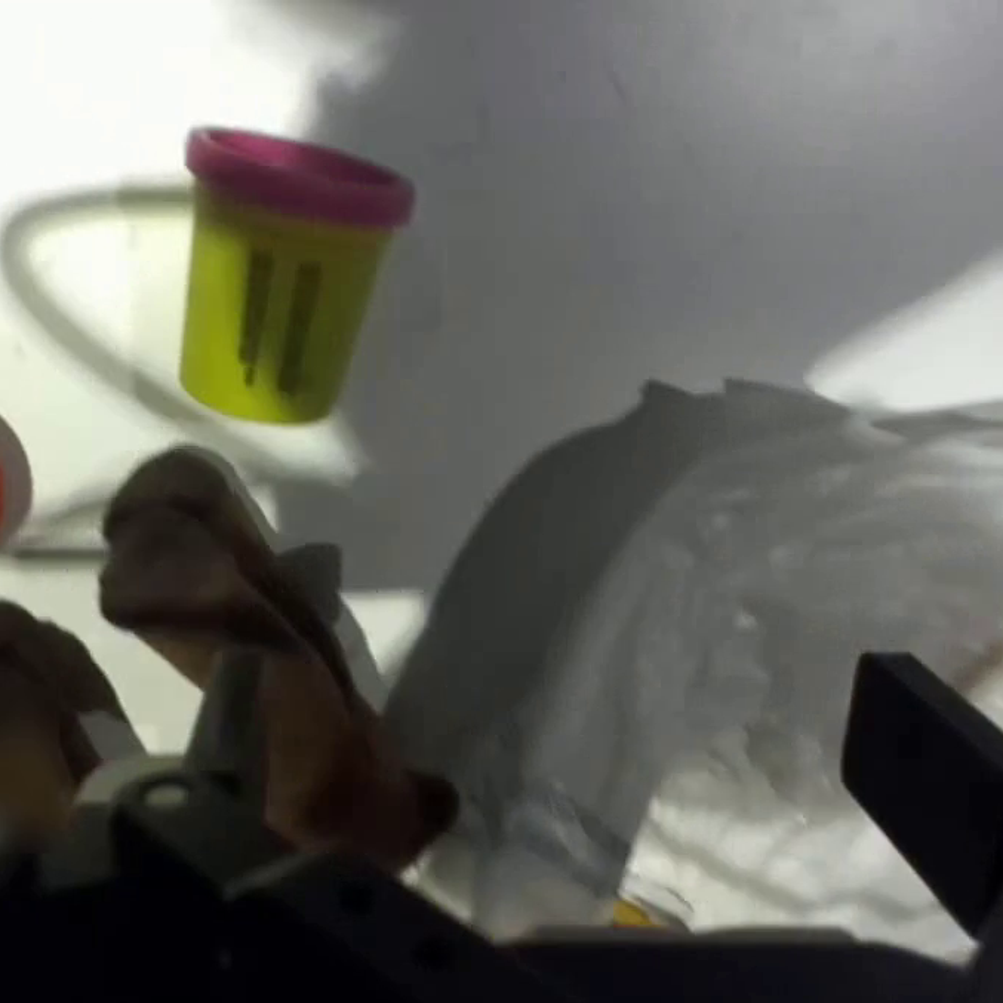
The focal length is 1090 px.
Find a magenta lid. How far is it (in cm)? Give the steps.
Position in the image: (302, 180)
Endpoints: (186, 155), (412, 202)
Span in the image = sqrt((412 - 186)^2 + (202 - 155)^2) = 231 px
Actual span ≈ 5.1 cm
Depth = focal length * actual span / span in the image = 1090 * 5.1 / 231 = 24.1 cm
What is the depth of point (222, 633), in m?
0.25
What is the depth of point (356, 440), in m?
0.29
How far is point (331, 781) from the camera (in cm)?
26.1
